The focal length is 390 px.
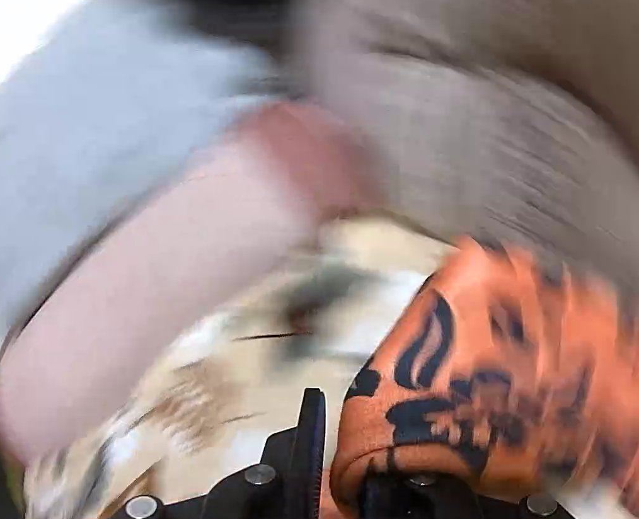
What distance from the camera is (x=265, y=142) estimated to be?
502mm

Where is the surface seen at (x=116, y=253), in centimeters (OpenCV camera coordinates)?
(-29.1, -1.4, 50.6)

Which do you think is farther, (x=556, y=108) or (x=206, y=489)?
(x=206, y=489)

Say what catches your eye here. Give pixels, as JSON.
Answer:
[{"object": "orange floral garment", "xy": [485, 381]}]

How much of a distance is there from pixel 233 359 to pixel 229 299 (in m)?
0.08

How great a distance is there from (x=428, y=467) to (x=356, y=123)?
460 mm

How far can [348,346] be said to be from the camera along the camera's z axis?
359 millimetres

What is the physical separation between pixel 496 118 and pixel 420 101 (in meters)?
0.10

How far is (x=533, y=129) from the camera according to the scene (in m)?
0.25

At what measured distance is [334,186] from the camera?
1.579ft

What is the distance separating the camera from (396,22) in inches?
13.80

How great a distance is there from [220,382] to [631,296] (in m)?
0.41

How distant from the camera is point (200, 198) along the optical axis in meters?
0.49

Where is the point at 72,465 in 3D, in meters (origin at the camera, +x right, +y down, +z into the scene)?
(-0.376, 0.295, 0.435)

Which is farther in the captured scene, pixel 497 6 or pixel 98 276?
pixel 98 276

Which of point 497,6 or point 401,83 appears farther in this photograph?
point 401,83

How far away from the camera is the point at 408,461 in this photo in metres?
0.07

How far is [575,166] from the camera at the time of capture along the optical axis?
0.22m
